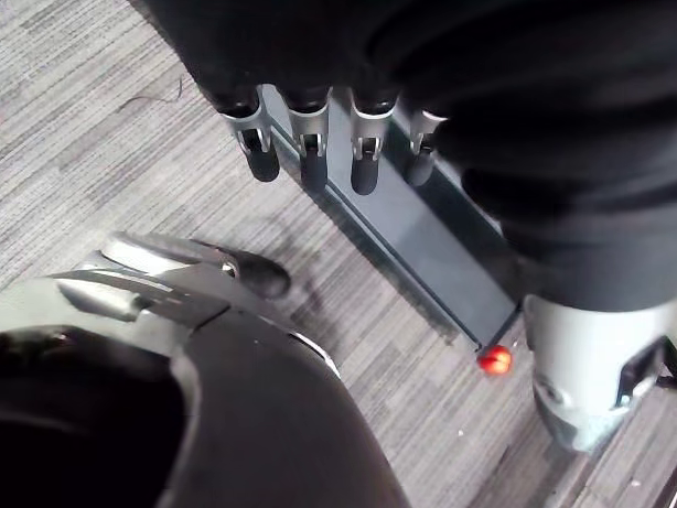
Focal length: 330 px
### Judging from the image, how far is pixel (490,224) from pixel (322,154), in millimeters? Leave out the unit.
439

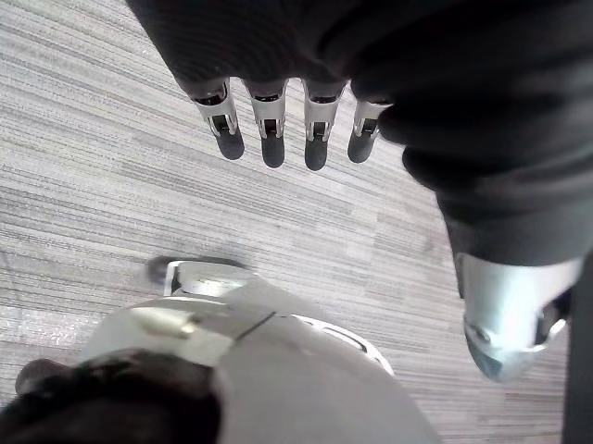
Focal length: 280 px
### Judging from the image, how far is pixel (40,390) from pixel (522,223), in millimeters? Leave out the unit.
193

